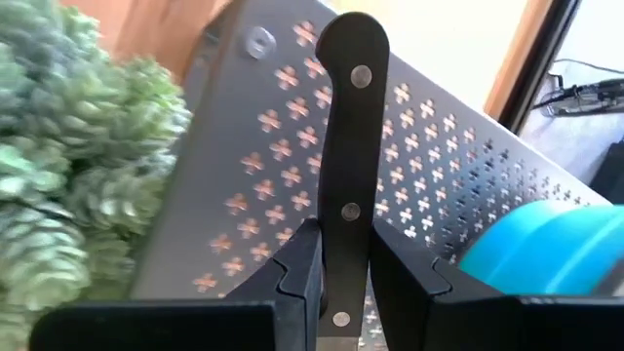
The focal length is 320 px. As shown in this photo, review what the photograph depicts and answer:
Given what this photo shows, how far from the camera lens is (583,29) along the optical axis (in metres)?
1.774

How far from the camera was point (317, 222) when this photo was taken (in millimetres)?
98

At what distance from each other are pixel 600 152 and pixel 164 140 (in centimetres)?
289.8

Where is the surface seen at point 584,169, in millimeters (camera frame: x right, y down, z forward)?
(1835, -40, 2152)

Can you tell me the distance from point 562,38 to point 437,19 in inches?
6.59

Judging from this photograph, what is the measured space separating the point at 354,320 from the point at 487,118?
0.118 m

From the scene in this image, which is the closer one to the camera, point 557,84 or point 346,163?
point 346,163

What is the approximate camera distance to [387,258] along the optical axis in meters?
0.081

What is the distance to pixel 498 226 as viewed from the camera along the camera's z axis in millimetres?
161

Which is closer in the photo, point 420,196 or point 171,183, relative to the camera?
point 171,183

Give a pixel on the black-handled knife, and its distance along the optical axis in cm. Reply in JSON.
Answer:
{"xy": [348, 146], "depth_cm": 9.2}

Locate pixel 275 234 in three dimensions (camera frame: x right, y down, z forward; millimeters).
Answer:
(-16, 23, 121)

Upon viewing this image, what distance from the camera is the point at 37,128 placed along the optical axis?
91 millimetres

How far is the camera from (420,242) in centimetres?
16.1

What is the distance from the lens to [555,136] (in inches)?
74.94

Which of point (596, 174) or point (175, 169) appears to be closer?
point (175, 169)

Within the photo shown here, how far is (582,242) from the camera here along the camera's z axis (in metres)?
0.124

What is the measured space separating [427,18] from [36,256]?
315 millimetres
